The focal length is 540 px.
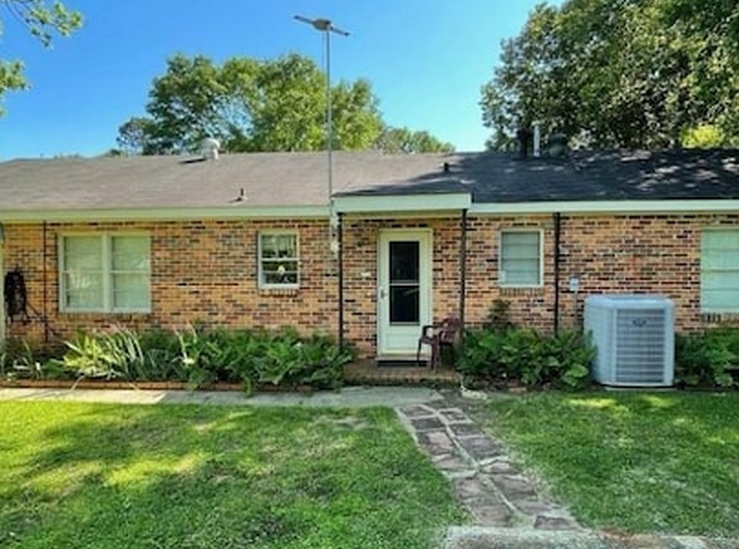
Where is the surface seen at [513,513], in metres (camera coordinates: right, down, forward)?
(1.03, 1.71, 3.85)

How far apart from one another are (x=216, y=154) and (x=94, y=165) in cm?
282

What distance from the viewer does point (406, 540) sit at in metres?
3.45

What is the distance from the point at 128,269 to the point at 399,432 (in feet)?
20.7

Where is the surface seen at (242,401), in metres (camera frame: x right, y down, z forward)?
(-1.65, 1.66, 7.05)

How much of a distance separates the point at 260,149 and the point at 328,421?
2515 cm

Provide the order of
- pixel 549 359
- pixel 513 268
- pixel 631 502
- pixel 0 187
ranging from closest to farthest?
1. pixel 631 502
2. pixel 549 359
3. pixel 513 268
4. pixel 0 187

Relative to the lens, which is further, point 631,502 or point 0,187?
point 0,187

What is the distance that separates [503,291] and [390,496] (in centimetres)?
532

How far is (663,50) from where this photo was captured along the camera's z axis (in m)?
15.9

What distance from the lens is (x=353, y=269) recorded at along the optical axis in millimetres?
9053

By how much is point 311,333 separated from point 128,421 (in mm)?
3440

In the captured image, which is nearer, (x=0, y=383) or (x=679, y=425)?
(x=679, y=425)

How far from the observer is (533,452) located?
501 cm

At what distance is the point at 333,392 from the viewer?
744cm

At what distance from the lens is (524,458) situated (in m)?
4.89

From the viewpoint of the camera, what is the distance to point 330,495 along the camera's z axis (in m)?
4.17

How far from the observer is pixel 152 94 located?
102 feet

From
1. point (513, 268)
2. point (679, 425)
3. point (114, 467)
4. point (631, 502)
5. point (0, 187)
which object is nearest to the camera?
point (631, 502)

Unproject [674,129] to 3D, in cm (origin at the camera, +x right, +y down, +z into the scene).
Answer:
(1012, -483, 1794)

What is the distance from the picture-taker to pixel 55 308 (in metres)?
9.70

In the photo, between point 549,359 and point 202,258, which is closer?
point 549,359

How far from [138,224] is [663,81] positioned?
1647cm
